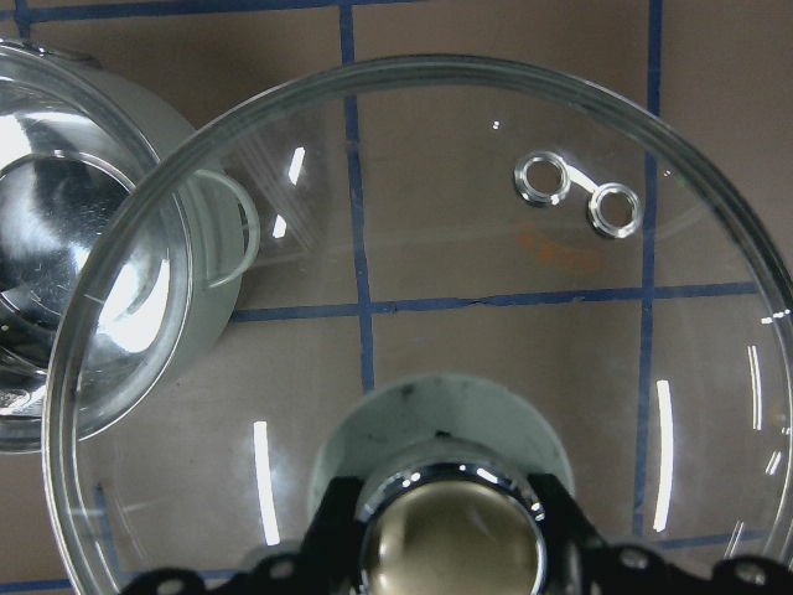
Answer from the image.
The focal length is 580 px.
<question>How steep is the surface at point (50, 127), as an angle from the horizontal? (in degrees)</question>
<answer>about 29°</answer>
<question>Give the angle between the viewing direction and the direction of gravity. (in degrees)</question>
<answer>about 11°</answer>
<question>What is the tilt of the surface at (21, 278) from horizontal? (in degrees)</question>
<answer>about 10°</answer>
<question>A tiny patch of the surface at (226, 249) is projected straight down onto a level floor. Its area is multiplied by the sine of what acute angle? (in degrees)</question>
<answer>about 6°</answer>
